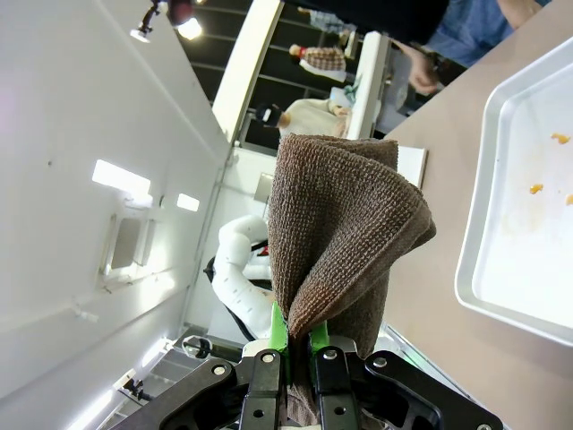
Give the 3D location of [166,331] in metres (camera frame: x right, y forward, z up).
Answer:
(-2.034, 5.047, -1.861)

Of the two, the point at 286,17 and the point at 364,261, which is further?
the point at 286,17

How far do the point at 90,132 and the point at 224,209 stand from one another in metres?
4.159

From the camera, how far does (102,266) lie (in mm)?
2690

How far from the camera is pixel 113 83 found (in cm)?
211.6

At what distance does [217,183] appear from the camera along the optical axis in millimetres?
5941

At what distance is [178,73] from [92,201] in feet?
5.502

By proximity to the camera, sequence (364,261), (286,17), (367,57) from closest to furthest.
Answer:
(364,261), (367,57), (286,17)

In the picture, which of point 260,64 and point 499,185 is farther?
point 260,64

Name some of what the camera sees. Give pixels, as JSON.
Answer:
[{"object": "folded brown cloth", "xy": [345, 243]}]

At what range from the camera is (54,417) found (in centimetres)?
200.2

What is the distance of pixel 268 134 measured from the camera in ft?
20.059

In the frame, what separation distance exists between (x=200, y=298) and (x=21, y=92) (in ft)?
17.841

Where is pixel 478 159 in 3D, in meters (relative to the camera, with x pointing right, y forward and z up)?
(0.310, 0.463, 0.100)

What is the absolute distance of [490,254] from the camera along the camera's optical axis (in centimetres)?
41.5

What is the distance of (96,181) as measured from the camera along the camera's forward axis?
2.310m

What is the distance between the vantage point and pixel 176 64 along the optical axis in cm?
299.2

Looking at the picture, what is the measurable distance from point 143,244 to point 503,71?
12.232 ft
